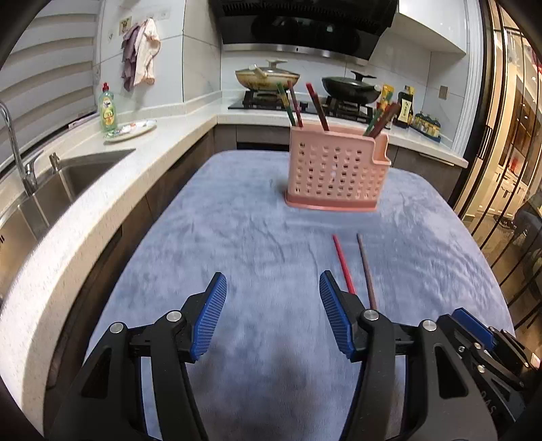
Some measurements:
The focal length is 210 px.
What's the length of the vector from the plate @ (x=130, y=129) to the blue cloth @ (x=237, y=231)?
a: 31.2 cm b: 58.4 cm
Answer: b
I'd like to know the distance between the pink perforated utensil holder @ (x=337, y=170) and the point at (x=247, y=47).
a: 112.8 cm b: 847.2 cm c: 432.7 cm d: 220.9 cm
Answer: a
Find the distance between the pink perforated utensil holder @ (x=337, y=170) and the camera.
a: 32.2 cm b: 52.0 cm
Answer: a
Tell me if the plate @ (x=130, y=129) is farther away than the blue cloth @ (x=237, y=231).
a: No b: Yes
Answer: b
